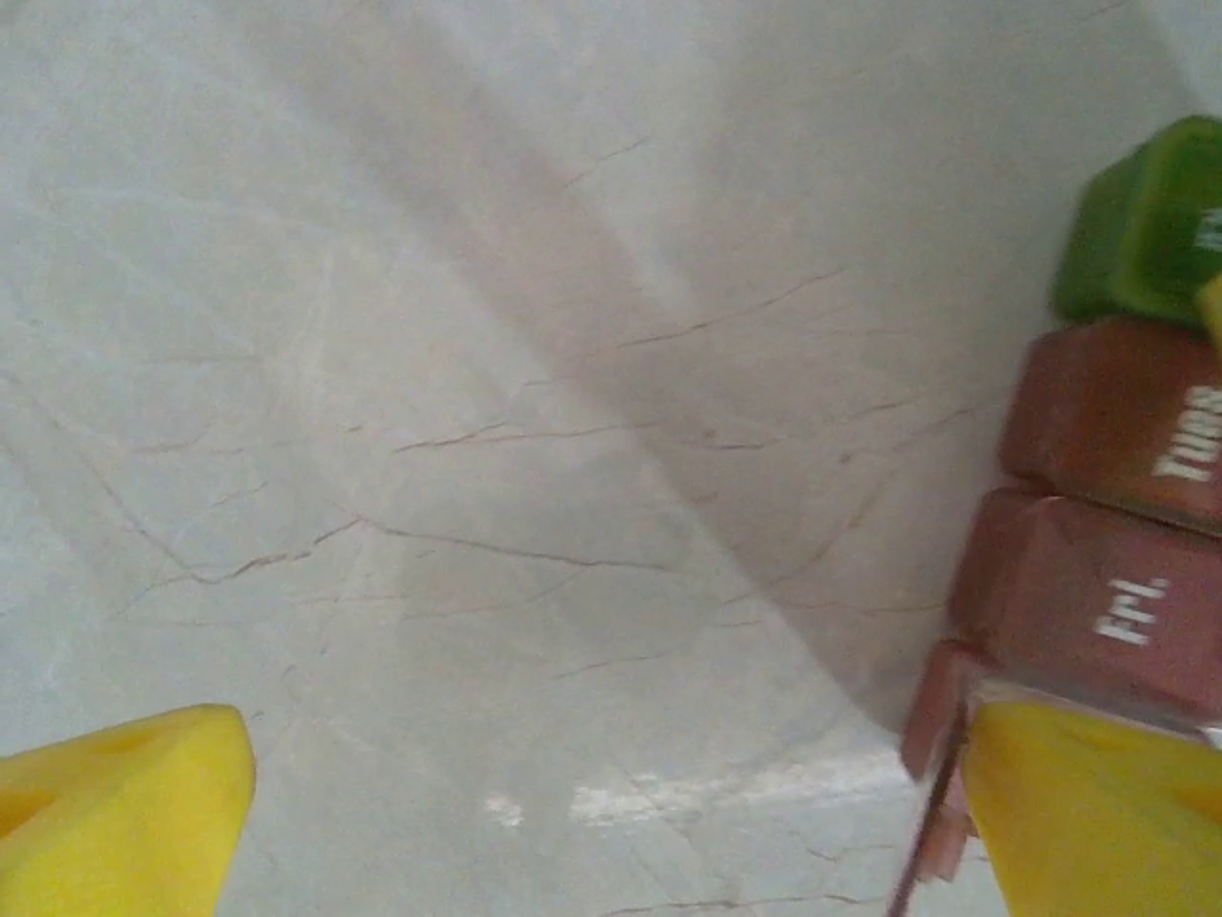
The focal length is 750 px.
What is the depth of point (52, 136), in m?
0.142
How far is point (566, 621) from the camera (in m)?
0.142
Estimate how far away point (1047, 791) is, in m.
0.076
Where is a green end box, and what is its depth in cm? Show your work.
Position in the image: (1142, 253)
Opposite edges: (1136, 313), (1144, 145)
Span in the image = sqrt((1144 - 1136)**2 + (313 - 145)**2) = 168 px
Actual span ~ 2.5 cm
Distance = focal length * actual span / span in the image = 750 * 2.5 / 168 = 11.2 cm
